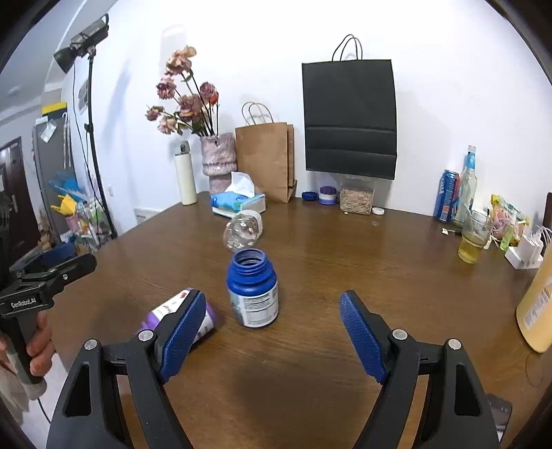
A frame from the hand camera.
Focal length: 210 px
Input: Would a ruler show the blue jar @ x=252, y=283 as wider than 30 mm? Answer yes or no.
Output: yes
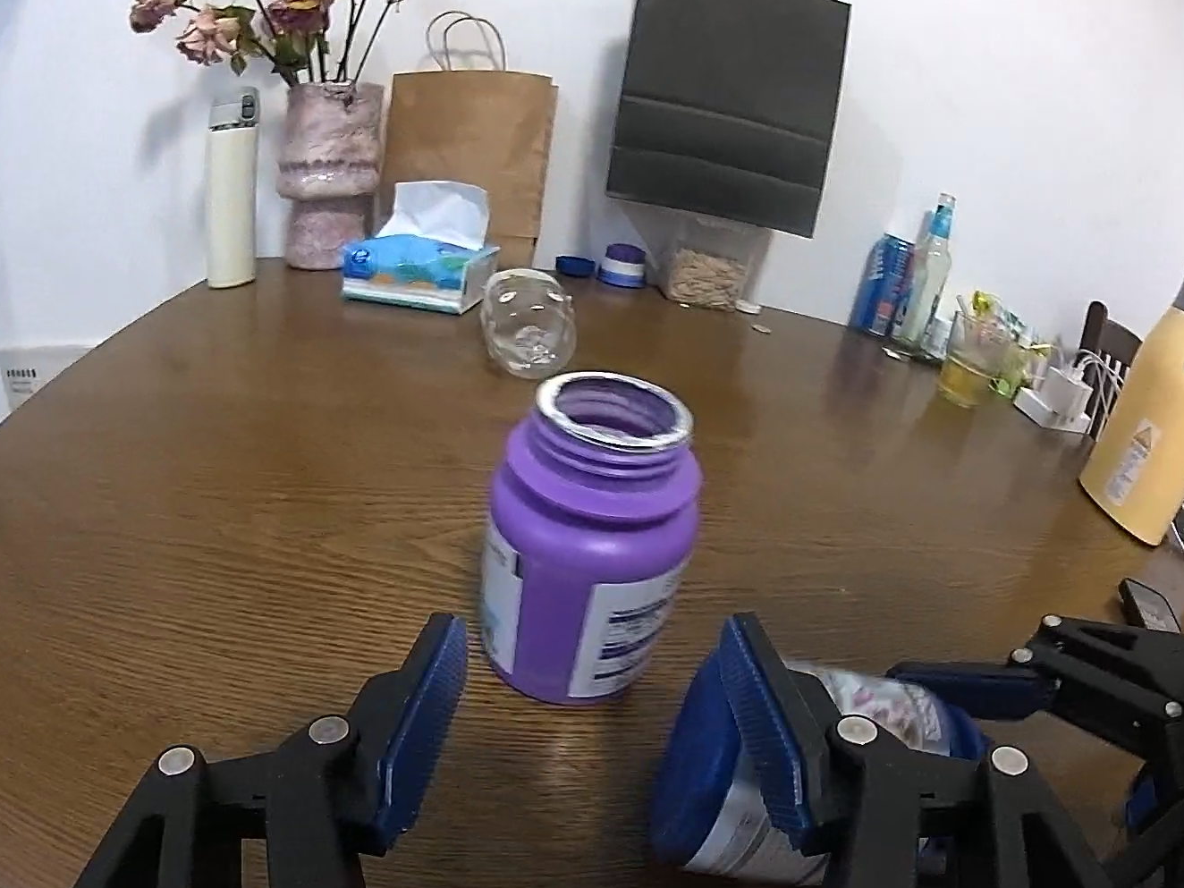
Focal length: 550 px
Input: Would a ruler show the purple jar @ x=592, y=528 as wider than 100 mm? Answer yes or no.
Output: no
